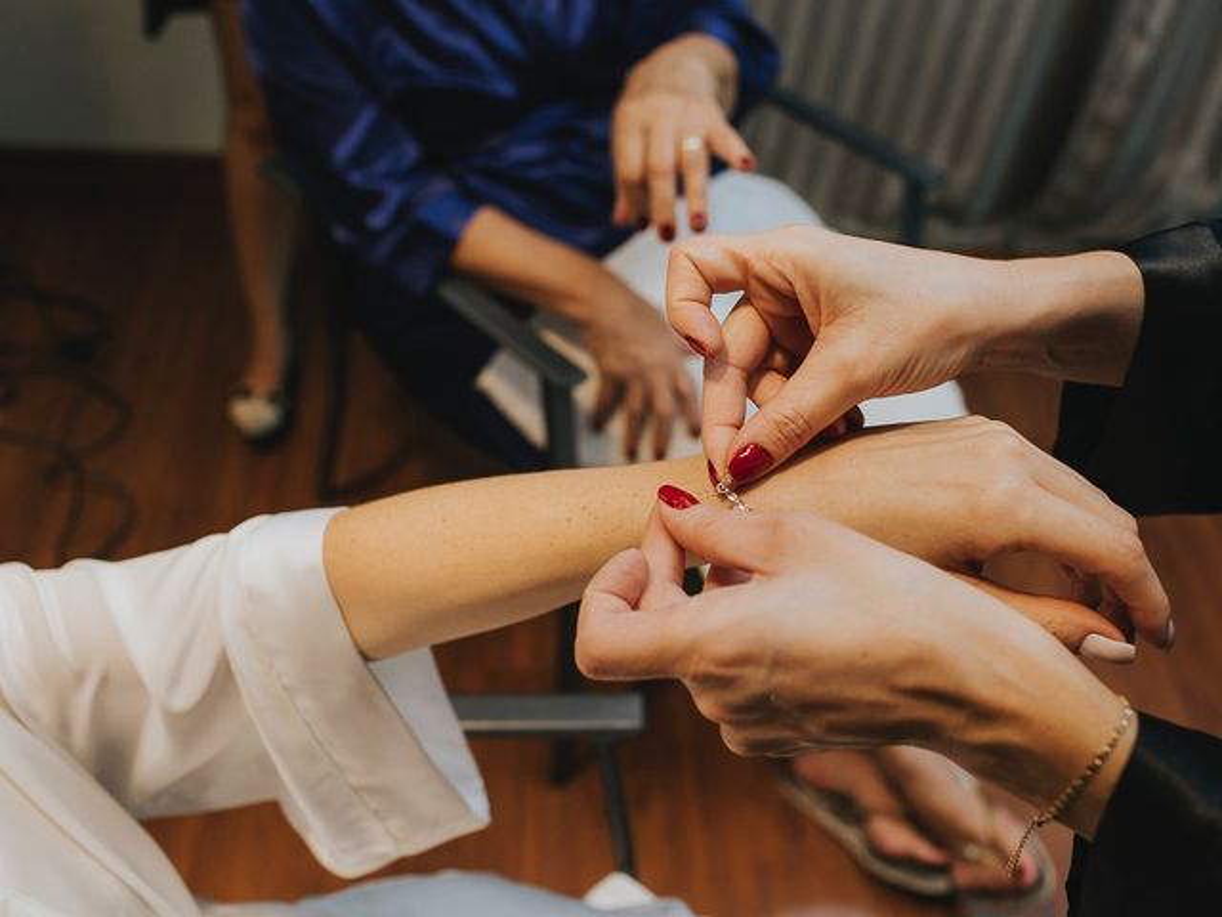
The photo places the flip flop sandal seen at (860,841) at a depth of 1099 millimeters.
